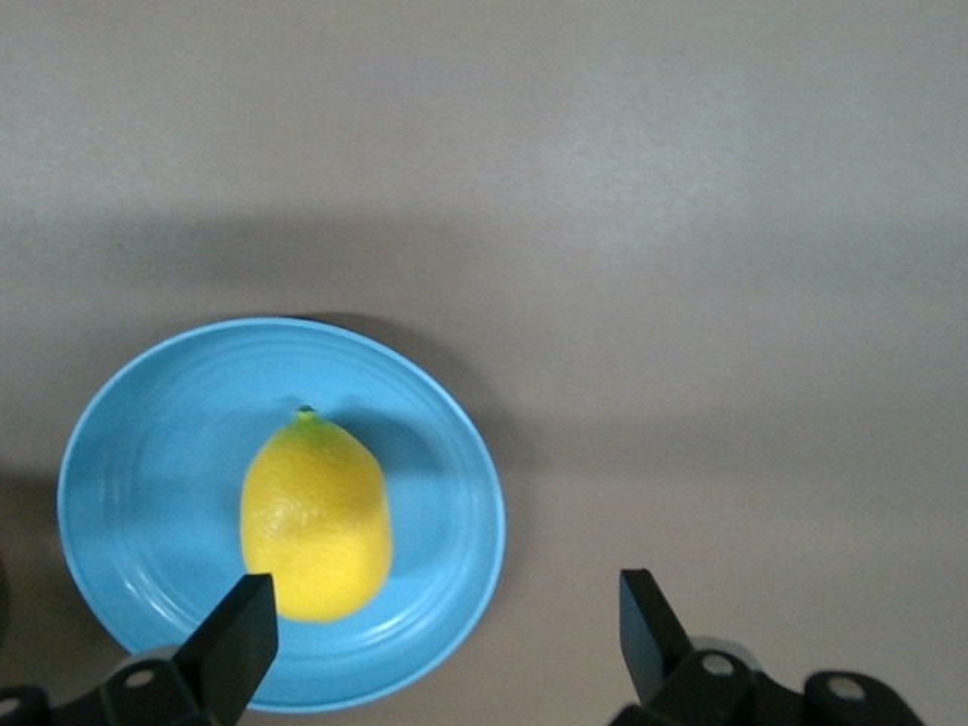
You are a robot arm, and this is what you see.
Would the NumPy slice img[:, img.shape[1] // 2:] include the lemon? -> No.
Would turning the camera right swing it toward or away from the blue plate at (162, 446)? -> Away from.
Would the blue plate at (162, 446) get closer to the centre if the camera's view shifted left? -> Yes.
To set a sponge in the same half of the image as the lemon, should the robot put it in the left or right half? -> Left.
